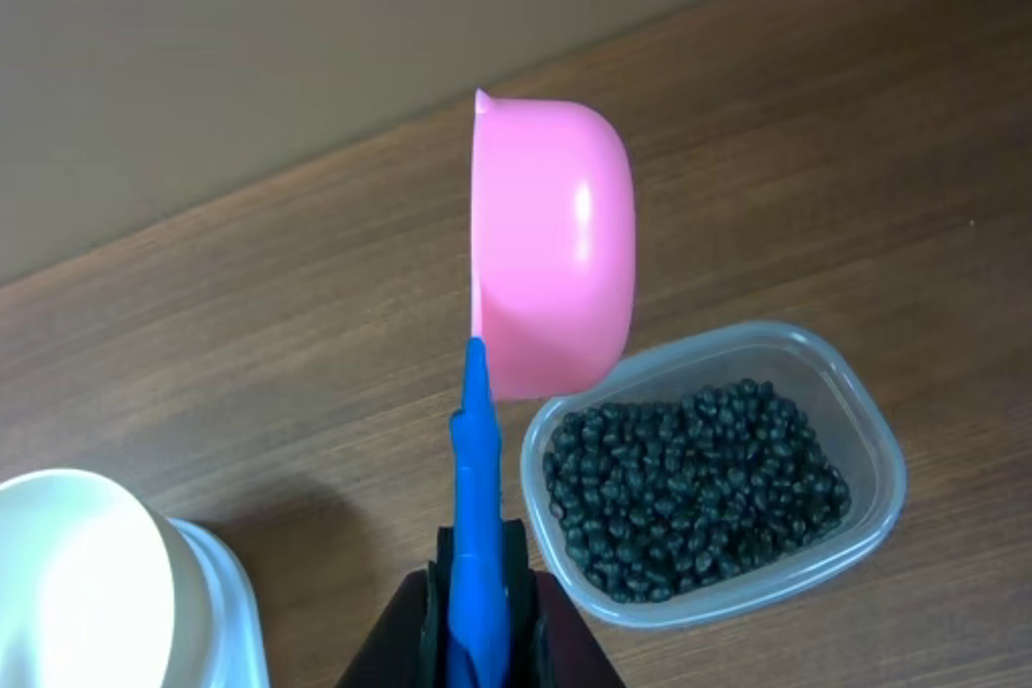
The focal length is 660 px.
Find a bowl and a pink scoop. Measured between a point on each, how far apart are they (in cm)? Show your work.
Bowl: pixel (761, 351), depth ~ 32.0 cm
Pink scoop: pixel (551, 162), depth ~ 12.9 cm
Offset in the image plane ~ 12.7 cm
Depth offset = 32.0 - 12.9 = 19.1 cm
Total distance = sqrt(offset in the image plane**2 + depth offset**2) = sqrt(12.7**2 + 19.1**2) = 22.9 cm
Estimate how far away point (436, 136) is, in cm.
50.6
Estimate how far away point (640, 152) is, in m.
0.460
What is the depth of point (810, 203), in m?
0.418
